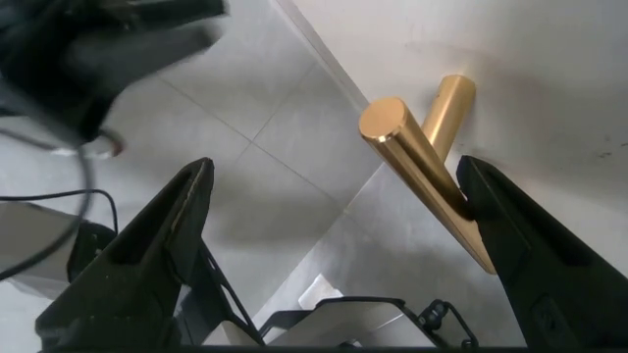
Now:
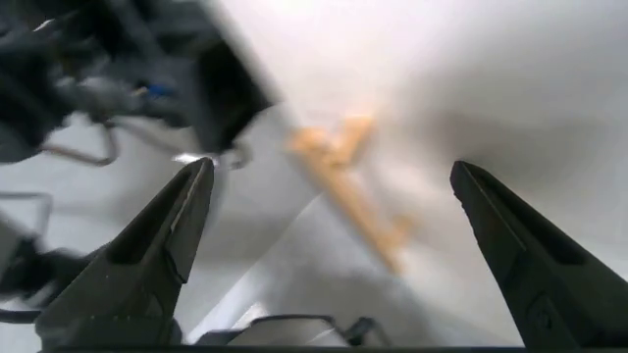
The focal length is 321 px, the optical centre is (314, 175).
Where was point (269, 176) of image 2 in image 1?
[328, 150]
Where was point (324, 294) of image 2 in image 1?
[392, 272]
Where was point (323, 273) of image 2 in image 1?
[390, 249]
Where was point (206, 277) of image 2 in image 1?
[271, 256]
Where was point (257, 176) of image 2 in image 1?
[316, 151]
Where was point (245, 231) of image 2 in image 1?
[306, 209]
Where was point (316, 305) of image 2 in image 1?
[384, 283]
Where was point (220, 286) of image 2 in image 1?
[284, 263]
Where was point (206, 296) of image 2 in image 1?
[272, 273]
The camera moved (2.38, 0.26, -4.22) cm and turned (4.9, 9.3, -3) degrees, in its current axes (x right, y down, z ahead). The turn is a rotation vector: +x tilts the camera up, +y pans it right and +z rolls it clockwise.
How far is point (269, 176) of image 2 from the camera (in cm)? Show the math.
In image 1: (328, 150)
Lens distortion: small
With the camera's turn undone = (328, 150) rotated by (-4.9, -9.3, 3) degrees = (276, 177)
Parallax in x = 276 − 269 = 7 px, too small to triangulate
Depth by eye ≈ 80.9 cm
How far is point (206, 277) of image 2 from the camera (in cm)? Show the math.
In image 1: (271, 256)
Lens distortion: small
With the camera's turn undone = (271, 256) rotated by (-4.9, -9.3, 3) degrees = (209, 286)
Parallax in y = 286 − 277 = 9 px, too small to triangulate
Depth by eye ≈ 84.2 cm
